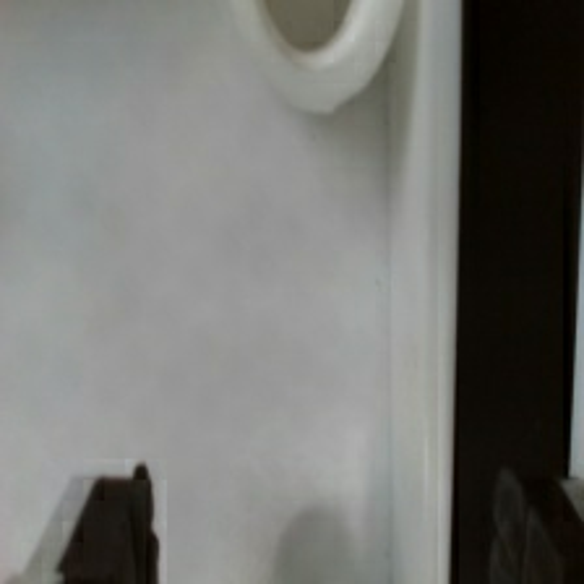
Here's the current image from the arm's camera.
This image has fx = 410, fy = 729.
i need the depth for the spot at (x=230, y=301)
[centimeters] 10.7 centimeters from the camera.
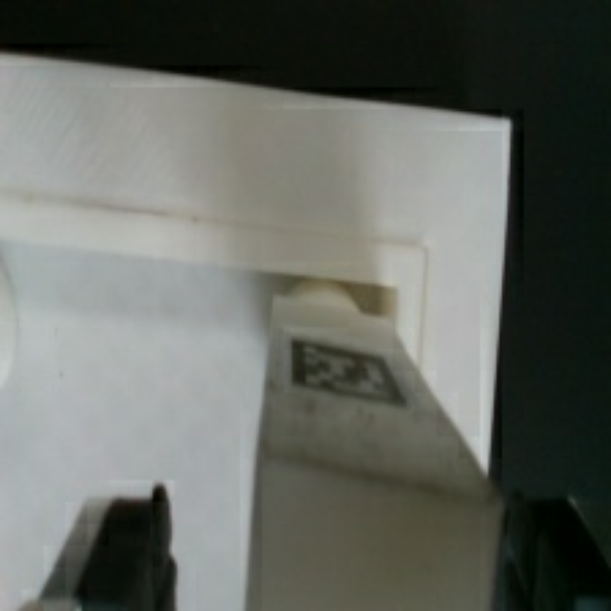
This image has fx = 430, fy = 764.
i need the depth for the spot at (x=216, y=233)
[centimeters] 11.3 centimeters from the camera.
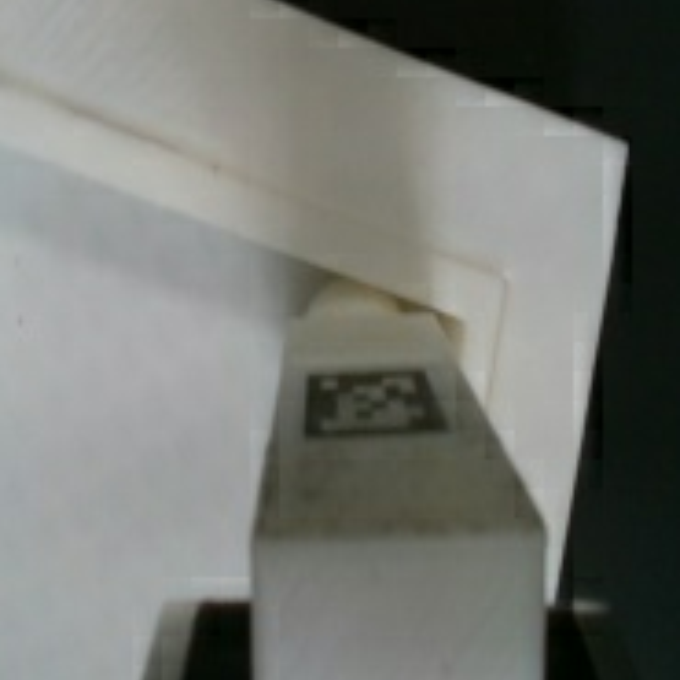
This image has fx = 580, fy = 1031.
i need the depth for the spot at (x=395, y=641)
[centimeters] 6.1 centimeters from the camera.
